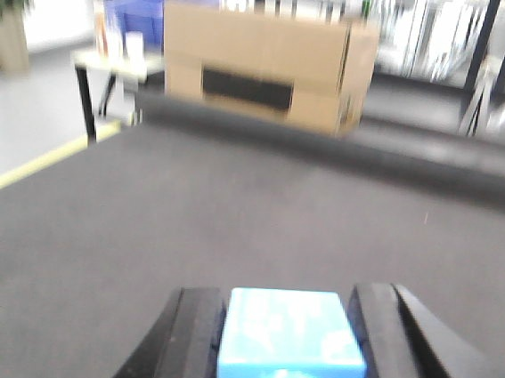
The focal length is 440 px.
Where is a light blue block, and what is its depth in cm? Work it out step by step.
Pixel: (289, 333)
Endpoints: (217, 357), (363, 357)
Apparent size = 363 - 217 = 146 px
Actual size ≈ 2.8 cm
Distance from the camera = focal length × actual size / apparent size = 440 × 2.8 / 146 = 8.4 cm
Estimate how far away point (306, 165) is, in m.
1.036
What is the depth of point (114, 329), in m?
0.587
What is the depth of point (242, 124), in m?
1.116
